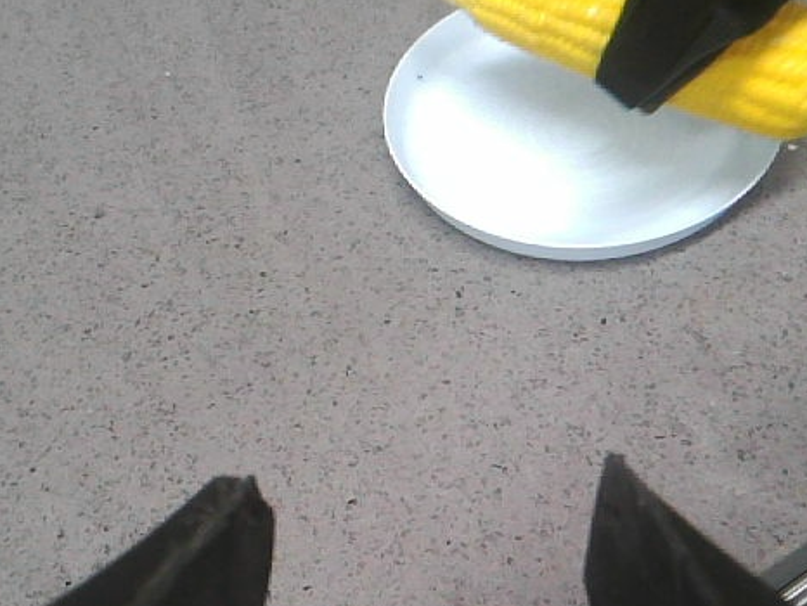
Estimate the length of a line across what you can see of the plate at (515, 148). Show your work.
Real size ≈ 16.6 cm
Edges: (387, 91), (707, 224)
Apparent size = √((707 − 387)² + (224 − 91)²) = 347 px
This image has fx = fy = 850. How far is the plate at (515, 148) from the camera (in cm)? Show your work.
Depth = focal length × real size / apparent size = 850 × 16.6 / 347 = 40.7 cm
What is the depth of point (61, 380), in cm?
35.7
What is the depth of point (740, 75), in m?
0.315
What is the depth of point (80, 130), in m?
0.447
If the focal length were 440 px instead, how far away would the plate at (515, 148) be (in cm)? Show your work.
Depth = focal length × real size / apparent size = 440 × 16.6 / 347 = 21.0 cm
